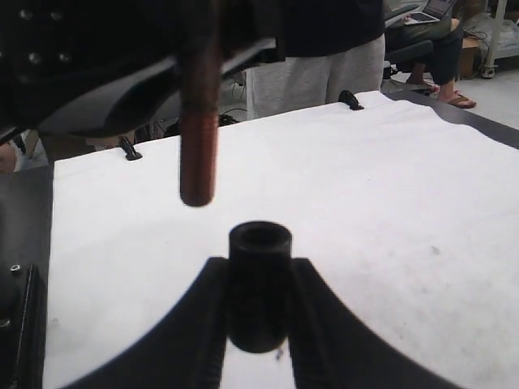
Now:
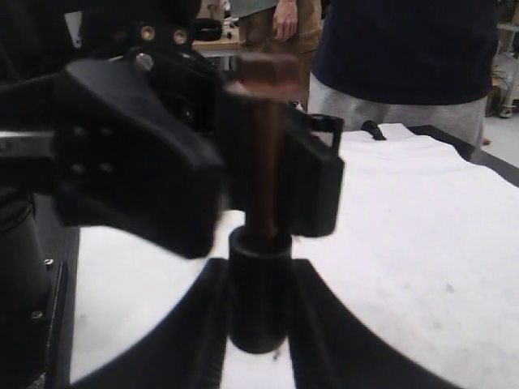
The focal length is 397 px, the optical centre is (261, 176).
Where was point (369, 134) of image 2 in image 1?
[346, 105]
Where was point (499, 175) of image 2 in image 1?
[479, 132]
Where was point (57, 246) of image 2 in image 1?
[26, 251]
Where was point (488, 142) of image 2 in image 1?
[474, 104]
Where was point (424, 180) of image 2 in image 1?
[405, 145]
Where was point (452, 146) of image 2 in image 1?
[430, 108]
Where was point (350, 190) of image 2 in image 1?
[330, 162]
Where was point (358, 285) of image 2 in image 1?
[342, 258]
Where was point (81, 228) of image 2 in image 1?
[53, 230]
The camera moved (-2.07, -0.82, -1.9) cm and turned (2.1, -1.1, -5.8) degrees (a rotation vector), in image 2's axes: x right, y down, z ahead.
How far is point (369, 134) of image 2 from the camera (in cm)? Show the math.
Match in image 1: (346, 105)
Lens distortion: small
Without the rotation = (346, 105) rotated by (-2.1, 1.1, 5.8) degrees = (360, 129)
Parallax in x = 360 - 369 = -9 px, too small to triangulate
Estimated depth: about 77.0 cm
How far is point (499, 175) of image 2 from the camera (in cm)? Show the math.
Match in image 1: (479, 132)
Lens distortion: small
Without the rotation = (479, 132) rotated by (-2.1, 1.1, 5.8) degrees = (491, 169)
Parallax in x = 491 - 499 = -8 px, too small to triangulate
Estimated depth: about 61.9 cm
